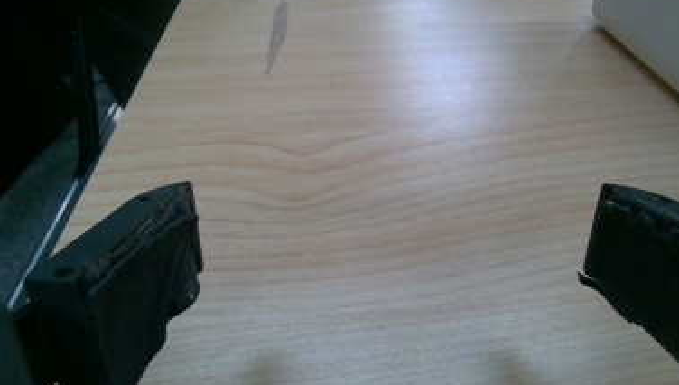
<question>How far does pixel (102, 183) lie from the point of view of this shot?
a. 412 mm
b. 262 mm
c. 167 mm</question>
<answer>c</answer>
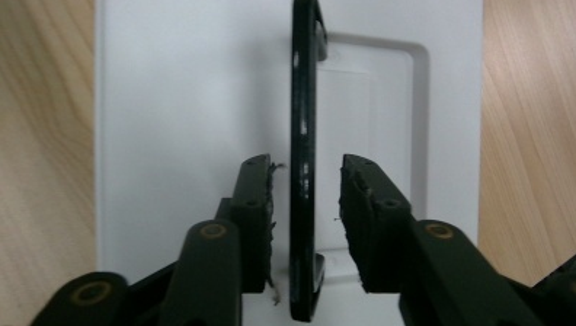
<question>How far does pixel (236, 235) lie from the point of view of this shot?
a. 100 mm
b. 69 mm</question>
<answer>b</answer>
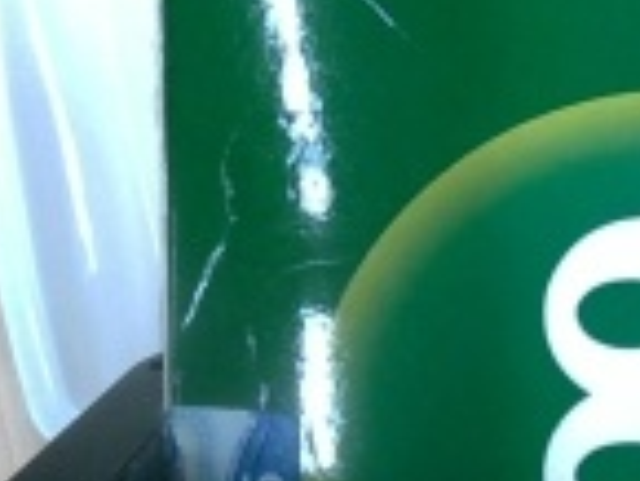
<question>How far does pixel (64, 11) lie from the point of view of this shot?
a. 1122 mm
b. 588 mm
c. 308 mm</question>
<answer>c</answer>
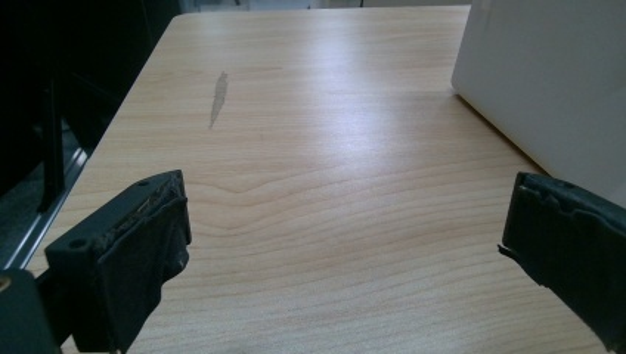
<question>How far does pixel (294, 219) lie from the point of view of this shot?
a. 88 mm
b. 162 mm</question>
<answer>b</answer>
